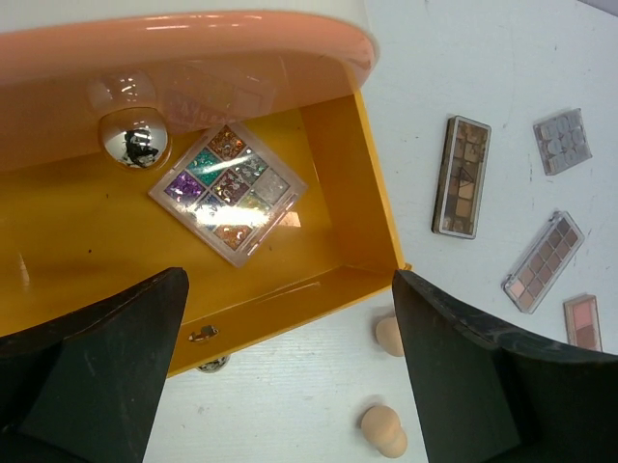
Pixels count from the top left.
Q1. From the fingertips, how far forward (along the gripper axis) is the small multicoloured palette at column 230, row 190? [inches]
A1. 3.5 in

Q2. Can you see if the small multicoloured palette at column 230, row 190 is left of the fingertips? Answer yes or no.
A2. Yes

